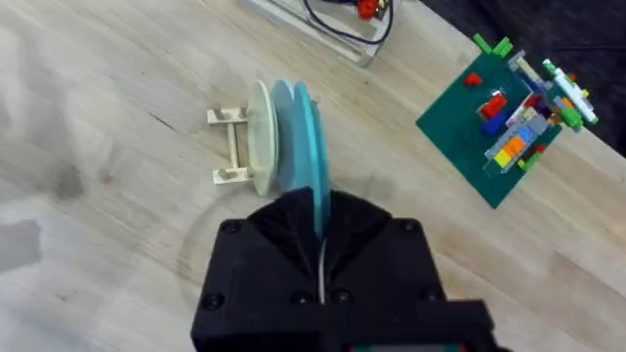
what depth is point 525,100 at 447 millimeters
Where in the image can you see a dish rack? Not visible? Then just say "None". 231,147
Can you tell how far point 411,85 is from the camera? 466 millimeters
